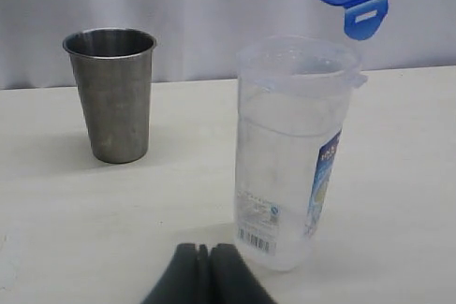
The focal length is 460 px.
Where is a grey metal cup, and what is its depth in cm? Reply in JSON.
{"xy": [110, 59], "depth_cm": 41.4}
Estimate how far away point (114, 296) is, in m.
0.34
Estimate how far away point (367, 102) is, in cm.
64.3
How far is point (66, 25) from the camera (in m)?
0.61
